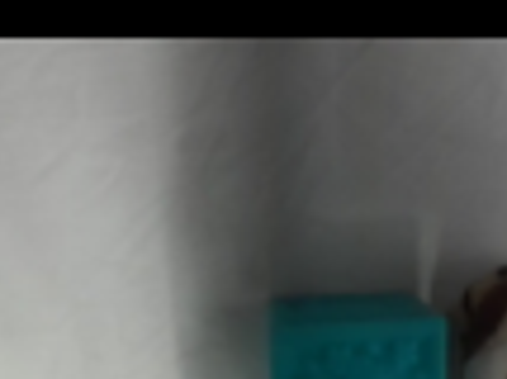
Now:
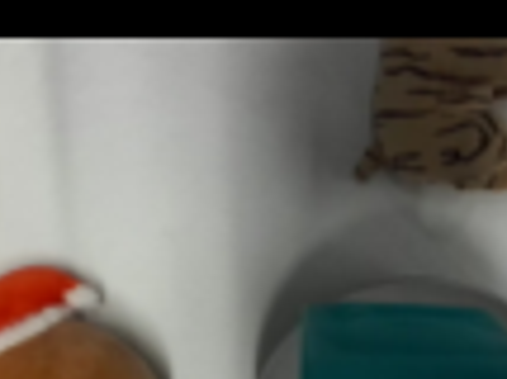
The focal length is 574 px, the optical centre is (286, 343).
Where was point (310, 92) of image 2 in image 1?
out of view
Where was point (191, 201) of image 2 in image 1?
out of view
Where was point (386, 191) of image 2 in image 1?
out of view
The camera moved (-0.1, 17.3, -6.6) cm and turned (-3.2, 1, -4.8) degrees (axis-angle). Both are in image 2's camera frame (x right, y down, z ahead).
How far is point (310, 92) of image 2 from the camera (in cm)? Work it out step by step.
In image 1: out of view, so can't triangulate
Estimated depth ≈ 30.0 cm
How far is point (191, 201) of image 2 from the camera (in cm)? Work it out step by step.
In image 1: out of view, so can't triangulate
Estimated depth ≈ 31.3 cm
